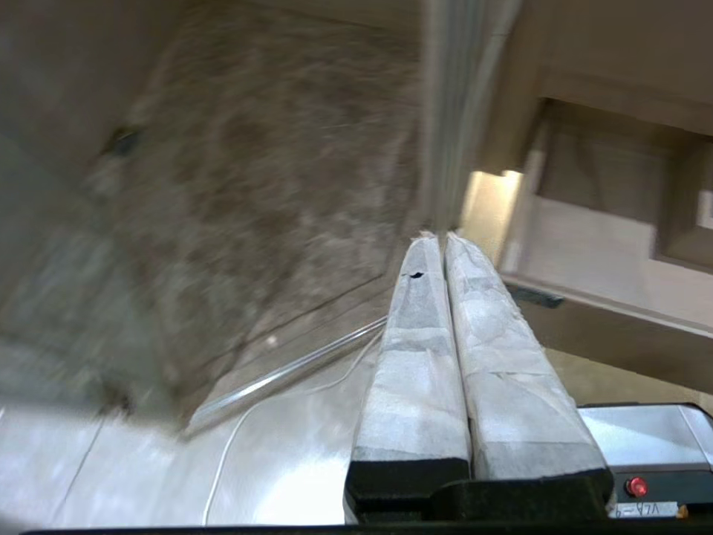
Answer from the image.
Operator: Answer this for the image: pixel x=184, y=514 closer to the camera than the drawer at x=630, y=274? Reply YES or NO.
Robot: NO
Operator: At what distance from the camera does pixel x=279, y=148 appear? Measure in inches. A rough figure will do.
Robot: 48 in
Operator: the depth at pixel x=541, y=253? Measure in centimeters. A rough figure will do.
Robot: 82 cm
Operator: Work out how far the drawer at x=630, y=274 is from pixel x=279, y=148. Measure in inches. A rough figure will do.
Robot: 33 in
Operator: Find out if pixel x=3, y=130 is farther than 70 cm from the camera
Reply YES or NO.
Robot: YES
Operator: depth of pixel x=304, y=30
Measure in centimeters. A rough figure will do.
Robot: 139 cm
